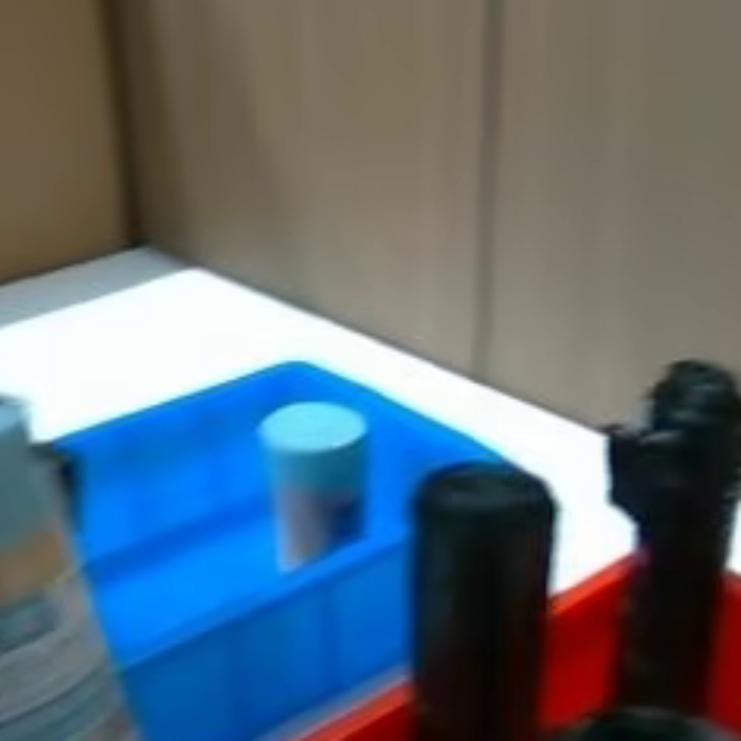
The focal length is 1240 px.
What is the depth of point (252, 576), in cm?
61.4
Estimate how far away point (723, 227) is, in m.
0.65
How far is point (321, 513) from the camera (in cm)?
57.2
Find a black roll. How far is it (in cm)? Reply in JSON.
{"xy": [485, 516], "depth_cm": 35.6}
